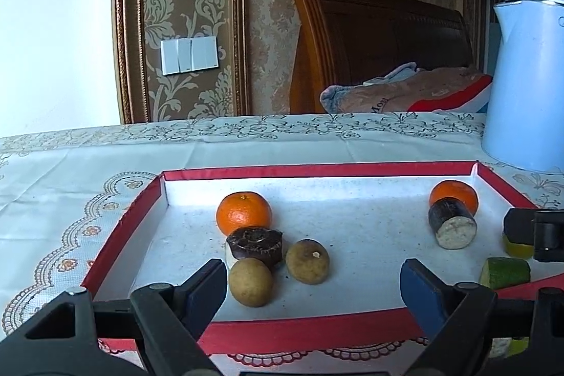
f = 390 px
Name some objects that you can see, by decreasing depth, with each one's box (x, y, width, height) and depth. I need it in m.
- brown blanket: [338, 67, 147, 46], 1.545 m
- white light switch: [160, 36, 59, 39], 0.916 m
- orange fruit: [429, 180, 50, 35], 0.309 m
- orange fruit: [215, 192, 57, 44], 0.282 m
- dark eggplant piece: [428, 197, 50, 52], 0.269 m
- dark eggplant piece: [226, 226, 57, 44], 0.253 m
- brown potato: [285, 239, 45, 46], 0.240 m
- brown potato: [228, 258, 46, 49], 0.218 m
- green cucumber piece: [480, 257, 51, 33], 0.206 m

